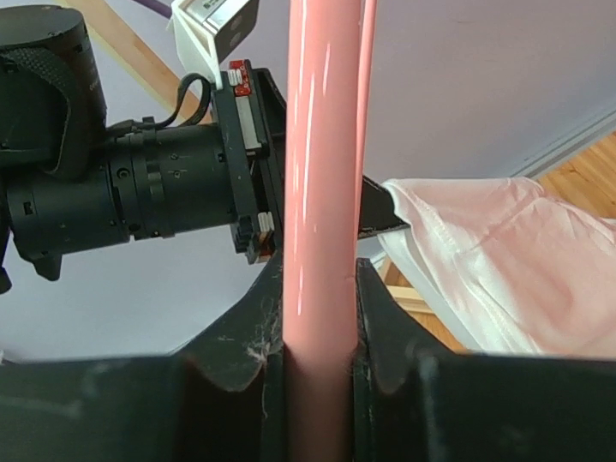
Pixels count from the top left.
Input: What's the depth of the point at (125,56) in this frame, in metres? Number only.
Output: 0.426
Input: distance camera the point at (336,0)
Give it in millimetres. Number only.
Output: 87
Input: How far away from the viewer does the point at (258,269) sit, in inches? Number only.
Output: 30.6
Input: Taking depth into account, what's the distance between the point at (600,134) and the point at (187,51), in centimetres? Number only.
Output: 54.8
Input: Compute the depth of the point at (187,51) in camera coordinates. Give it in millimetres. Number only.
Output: 315
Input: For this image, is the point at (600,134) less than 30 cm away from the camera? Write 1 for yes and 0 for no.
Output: 0
